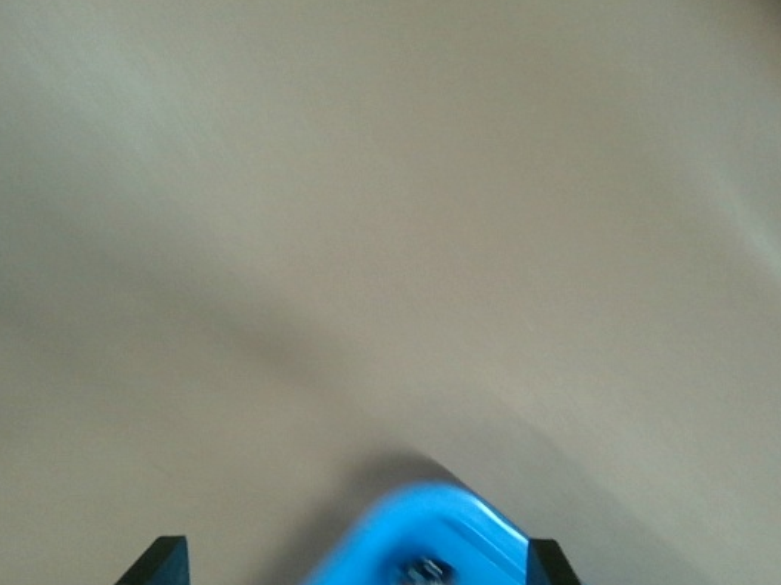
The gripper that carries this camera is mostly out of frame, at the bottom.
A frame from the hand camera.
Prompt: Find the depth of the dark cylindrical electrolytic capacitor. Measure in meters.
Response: 0.277

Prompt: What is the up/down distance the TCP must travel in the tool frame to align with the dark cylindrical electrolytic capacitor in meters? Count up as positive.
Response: -0.057

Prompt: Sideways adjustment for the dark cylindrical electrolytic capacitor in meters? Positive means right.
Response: +0.026

